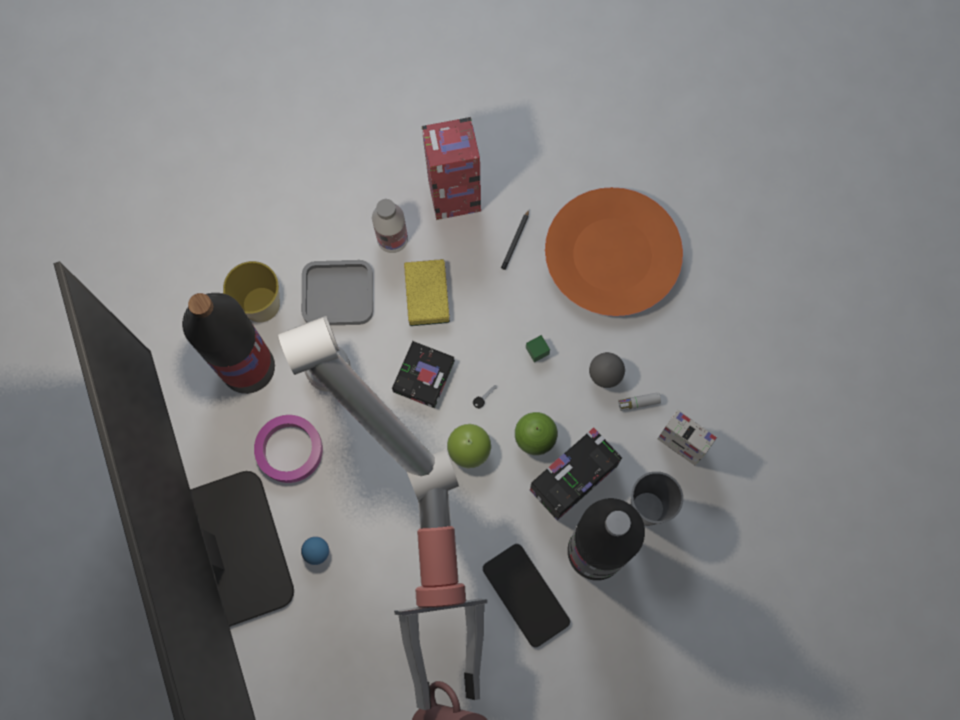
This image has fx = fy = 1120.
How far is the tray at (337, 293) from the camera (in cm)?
183.0
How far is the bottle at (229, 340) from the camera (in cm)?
156.8
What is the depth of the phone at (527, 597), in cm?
165.2
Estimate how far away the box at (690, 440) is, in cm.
166.8
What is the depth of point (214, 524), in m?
1.710
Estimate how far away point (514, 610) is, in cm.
167.1
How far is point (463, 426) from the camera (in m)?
1.706
